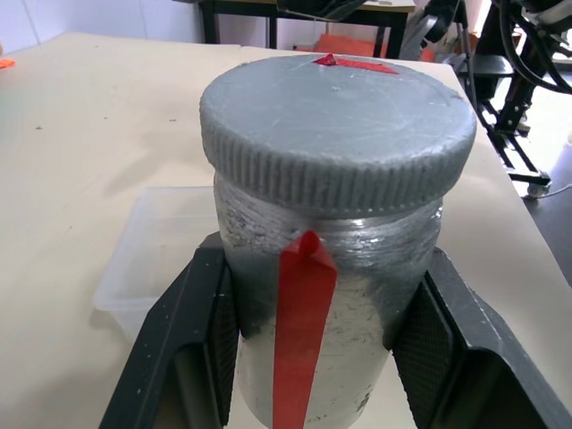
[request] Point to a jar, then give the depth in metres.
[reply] (337, 297), 0.062 m
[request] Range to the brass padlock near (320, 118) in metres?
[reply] Not in the image.
